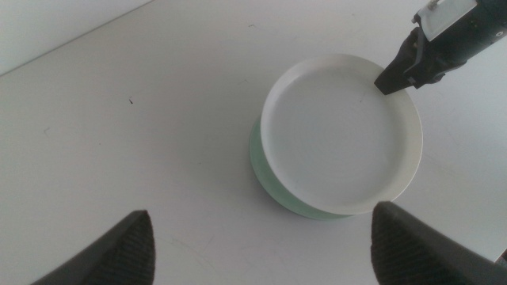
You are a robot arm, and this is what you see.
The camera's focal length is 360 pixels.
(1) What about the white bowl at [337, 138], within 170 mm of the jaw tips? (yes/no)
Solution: No.
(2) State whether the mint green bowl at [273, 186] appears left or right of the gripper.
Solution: Right, that's it.
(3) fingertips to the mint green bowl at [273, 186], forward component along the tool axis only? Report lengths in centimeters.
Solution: Still 27.6 cm.
